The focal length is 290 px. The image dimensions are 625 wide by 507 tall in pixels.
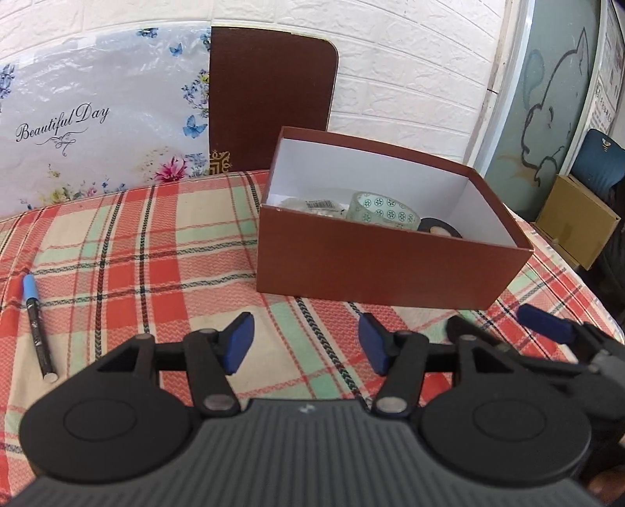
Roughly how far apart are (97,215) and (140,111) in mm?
158

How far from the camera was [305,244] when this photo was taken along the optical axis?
22.9 centimetres

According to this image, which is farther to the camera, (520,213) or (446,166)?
(520,213)

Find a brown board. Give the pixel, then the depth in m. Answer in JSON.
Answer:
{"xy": [272, 102], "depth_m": 0.410}

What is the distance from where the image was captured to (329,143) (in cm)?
34.8

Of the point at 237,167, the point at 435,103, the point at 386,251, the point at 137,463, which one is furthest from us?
the point at 435,103

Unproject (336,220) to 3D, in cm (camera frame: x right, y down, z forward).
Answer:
(2.4, -2.2, 21.1)

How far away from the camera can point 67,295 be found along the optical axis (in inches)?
8.78

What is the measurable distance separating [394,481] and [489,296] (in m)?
0.311

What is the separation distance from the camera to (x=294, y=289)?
0.893ft

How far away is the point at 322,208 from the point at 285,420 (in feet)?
0.958

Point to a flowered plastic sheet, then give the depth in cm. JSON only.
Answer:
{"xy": [97, 129], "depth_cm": 31.3}

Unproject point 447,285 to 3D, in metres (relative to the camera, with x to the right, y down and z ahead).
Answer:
(0.141, 0.035, 0.262)

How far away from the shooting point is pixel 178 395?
0.185 metres

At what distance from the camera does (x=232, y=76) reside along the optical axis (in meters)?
0.360

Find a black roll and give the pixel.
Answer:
(440, 227)

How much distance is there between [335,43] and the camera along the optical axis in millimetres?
396

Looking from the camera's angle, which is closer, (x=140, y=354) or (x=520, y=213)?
(x=140, y=354)

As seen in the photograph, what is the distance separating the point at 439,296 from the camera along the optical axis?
0.275m

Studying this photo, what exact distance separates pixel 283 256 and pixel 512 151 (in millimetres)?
942

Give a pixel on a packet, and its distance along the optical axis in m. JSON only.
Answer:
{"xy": [313, 204], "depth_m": 0.354}

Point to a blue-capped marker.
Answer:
(36, 323)

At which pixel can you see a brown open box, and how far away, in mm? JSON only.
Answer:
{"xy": [375, 265], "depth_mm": 242}
